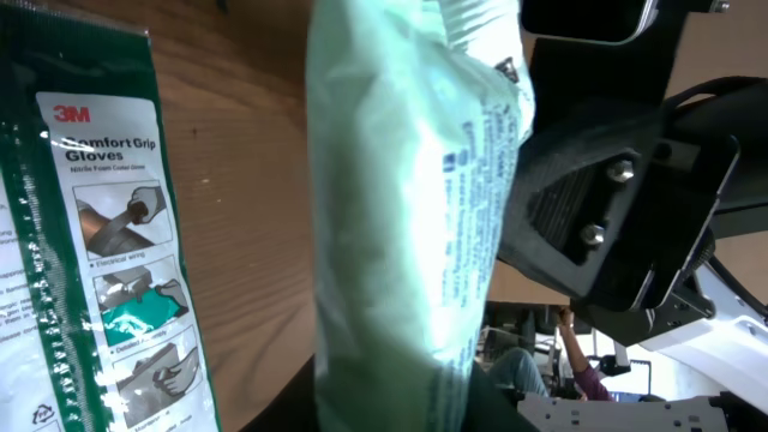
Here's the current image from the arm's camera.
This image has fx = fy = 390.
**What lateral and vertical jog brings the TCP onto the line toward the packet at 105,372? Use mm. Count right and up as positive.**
[-148, -91]

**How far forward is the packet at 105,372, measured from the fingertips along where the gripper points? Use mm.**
75

